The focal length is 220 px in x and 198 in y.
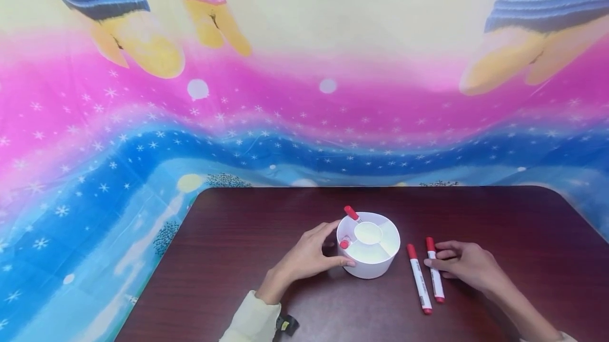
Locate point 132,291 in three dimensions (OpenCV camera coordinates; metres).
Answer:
(-0.353, 0.280, 0.467)

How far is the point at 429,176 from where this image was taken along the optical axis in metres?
0.606

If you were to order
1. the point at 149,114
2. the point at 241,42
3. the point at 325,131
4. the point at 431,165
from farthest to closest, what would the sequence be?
the point at 431,165 > the point at 149,114 > the point at 325,131 > the point at 241,42

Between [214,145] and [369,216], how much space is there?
39.1 cm

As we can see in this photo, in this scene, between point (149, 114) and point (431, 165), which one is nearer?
point (149, 114)

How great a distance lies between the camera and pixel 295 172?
635mm

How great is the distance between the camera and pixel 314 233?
0.438 m

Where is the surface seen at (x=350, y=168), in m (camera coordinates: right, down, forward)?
(0.121, -0.008, 0.547)

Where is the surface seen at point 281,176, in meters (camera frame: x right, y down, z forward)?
(-0.055, 0.017, 0.632)

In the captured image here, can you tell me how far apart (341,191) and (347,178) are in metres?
0.094

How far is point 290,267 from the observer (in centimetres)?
39.8

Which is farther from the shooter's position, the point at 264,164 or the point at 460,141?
the point at 264,164

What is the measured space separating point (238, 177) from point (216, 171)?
0.064 metres

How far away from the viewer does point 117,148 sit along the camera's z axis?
0.470 meters

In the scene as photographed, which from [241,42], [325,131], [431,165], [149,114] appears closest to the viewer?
[241,42]

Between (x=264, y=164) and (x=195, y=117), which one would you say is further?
(x=264, y=164)

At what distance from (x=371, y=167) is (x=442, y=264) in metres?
0.259

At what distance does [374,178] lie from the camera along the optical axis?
598mm

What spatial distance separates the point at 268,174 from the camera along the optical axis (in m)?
0.621

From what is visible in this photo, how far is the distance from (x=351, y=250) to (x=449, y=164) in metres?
0.357

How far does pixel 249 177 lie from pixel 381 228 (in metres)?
0.388

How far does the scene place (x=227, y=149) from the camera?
0.520m

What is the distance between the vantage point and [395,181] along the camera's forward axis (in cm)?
61.8
